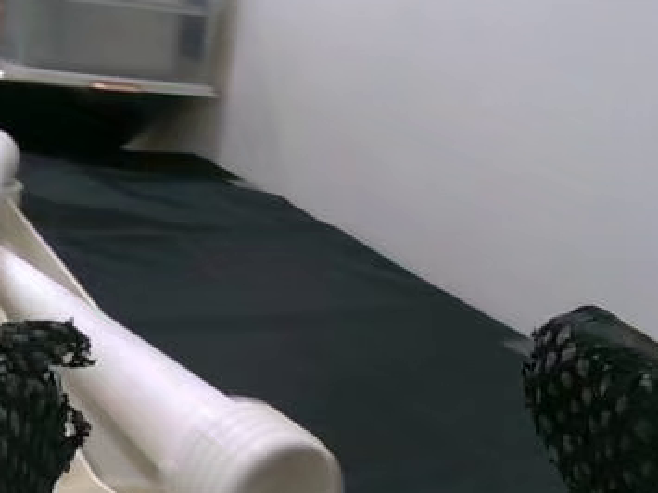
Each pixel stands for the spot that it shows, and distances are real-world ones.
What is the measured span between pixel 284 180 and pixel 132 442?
652 millimetres

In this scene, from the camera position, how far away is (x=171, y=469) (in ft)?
0.816

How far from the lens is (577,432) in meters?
0.089

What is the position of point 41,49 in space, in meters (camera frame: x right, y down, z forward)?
(-0.352, -0.244, 0.906)

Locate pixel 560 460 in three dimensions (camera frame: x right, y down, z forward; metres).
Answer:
(0.028, 0.026, 0.092)

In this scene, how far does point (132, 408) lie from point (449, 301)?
0.450 m

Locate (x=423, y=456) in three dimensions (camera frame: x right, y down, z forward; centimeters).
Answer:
(5.2, 11.5, 41.1)

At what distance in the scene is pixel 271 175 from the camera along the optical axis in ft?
3.101

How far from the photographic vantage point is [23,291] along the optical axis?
1.303 ft

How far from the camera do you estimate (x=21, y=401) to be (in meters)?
0.079

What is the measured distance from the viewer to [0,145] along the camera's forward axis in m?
0.610

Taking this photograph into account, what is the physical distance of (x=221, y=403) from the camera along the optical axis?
0.867 feet

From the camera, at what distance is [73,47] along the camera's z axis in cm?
92.5

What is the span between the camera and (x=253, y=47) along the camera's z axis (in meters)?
0.965
